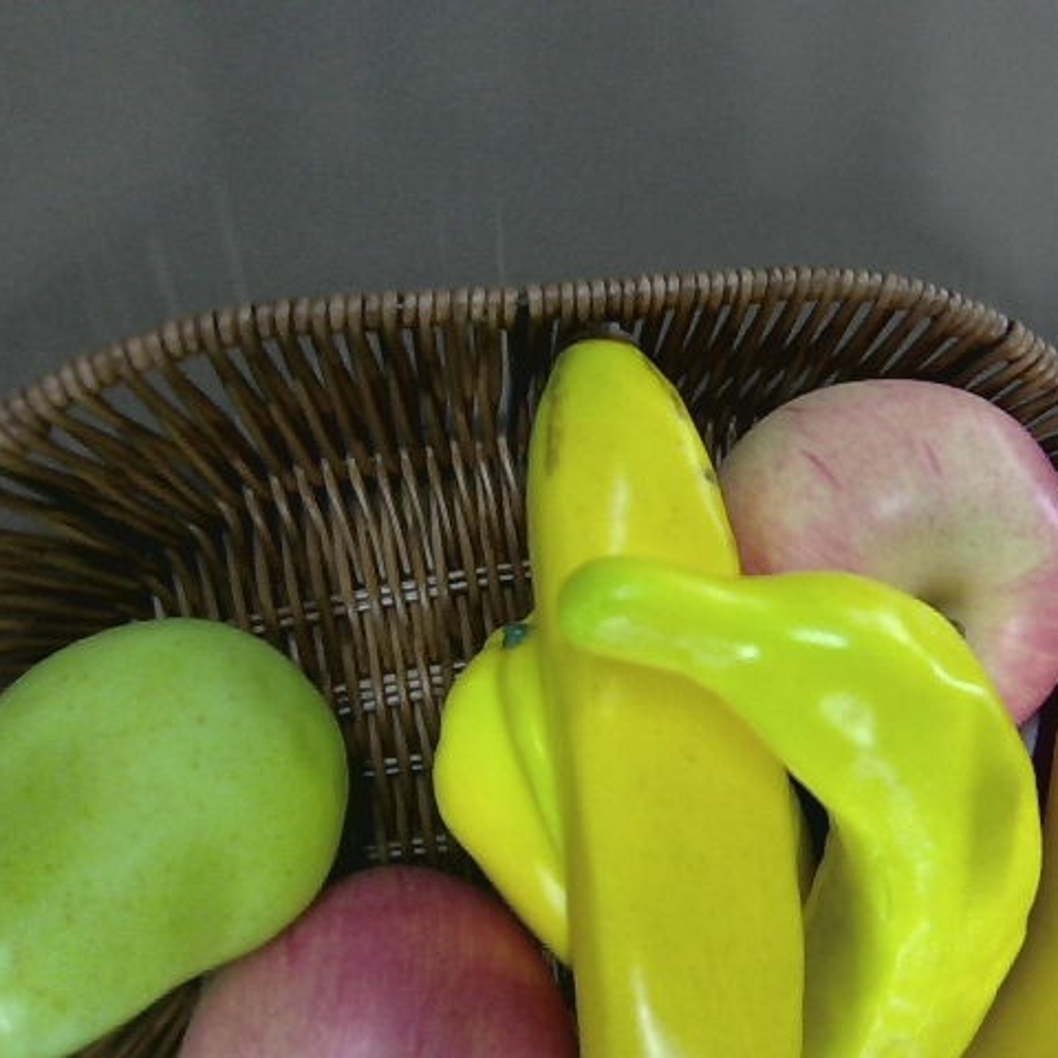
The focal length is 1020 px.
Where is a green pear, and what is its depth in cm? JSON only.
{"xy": [137, 816], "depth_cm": 17.2}
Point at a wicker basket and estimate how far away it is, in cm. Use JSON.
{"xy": [402, 320], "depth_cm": 19.3}
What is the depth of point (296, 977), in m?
0.195
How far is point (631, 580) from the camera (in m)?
0.148
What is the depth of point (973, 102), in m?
0.254
